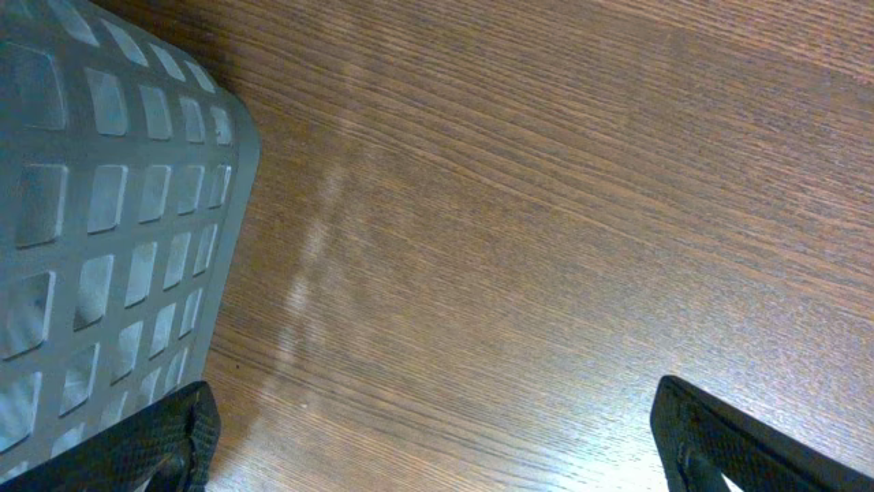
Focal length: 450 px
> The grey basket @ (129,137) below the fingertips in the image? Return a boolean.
False.
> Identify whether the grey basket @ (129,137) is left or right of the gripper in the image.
Looks like left.
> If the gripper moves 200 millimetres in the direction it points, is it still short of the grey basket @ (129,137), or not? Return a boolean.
False
